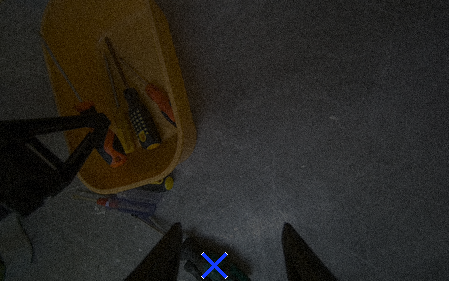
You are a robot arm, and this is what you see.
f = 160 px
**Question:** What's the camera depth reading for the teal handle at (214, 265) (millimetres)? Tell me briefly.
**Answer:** I'd estimate 217 mm.

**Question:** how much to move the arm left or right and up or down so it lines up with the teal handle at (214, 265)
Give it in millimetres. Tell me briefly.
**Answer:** Needs 18 mm left and 152 mm down to point at the teal handle at (214, 265).

